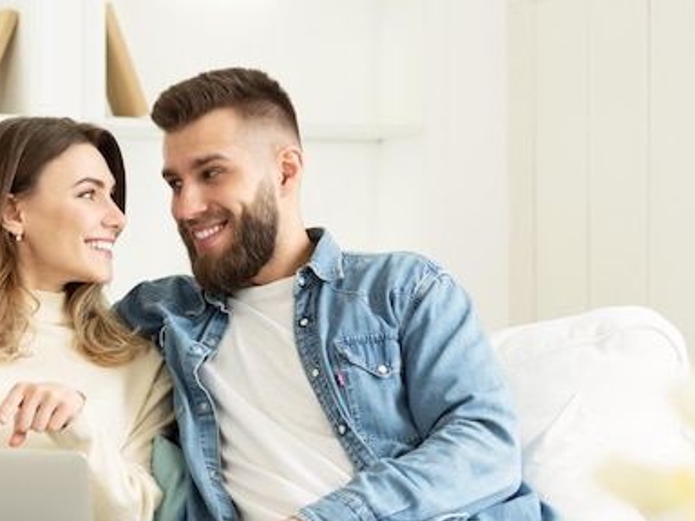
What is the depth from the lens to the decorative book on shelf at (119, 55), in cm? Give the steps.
Opposite edges: (107, 4), (142, 116)
Actual size across the line of sight ≈ 30.6 cm
Size in the image = sqrt((142 - 107)^2 + (116 - 4)^2) = 117 px
Focal length ≈ 1570 px
Depth = focal length * actual size / size in the image = 1570 * 30.6 / 117 = 410.6 cm
